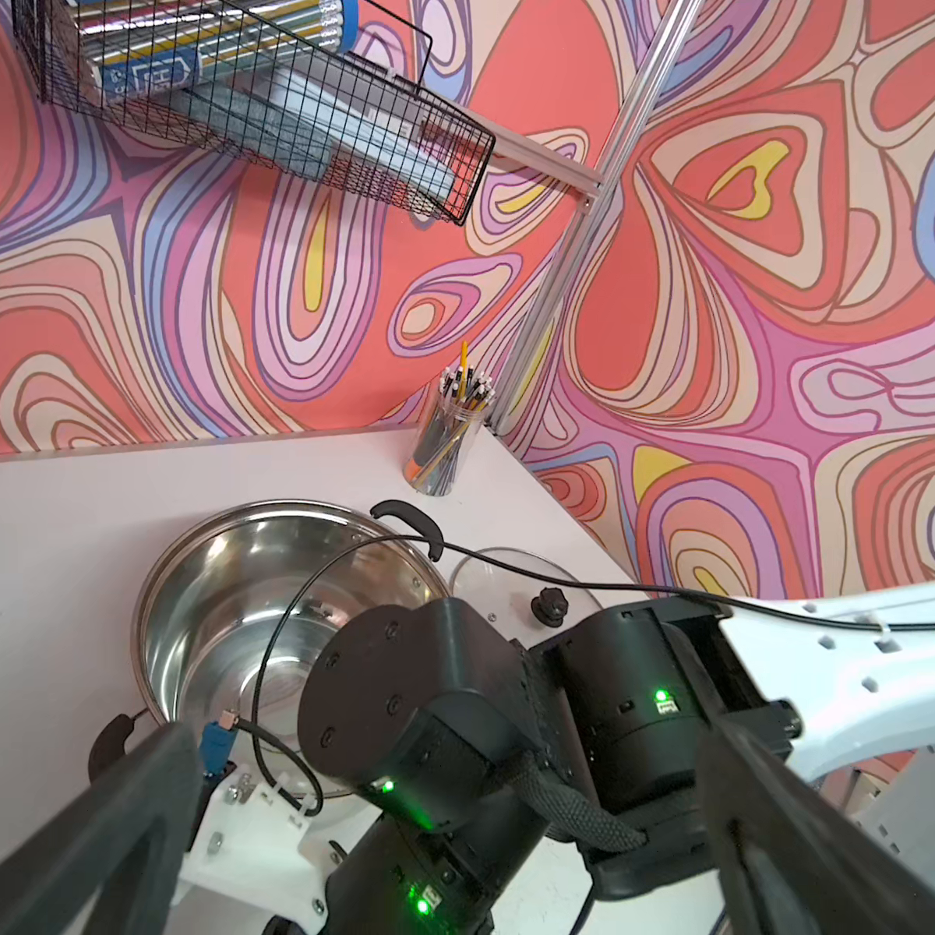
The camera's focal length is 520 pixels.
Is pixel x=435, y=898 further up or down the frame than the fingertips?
down
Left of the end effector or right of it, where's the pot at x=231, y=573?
left
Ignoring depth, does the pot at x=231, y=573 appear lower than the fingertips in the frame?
no
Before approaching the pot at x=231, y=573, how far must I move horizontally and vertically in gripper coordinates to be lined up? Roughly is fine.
20 cm left; 22 cm down
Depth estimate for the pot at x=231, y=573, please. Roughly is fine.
48 cm
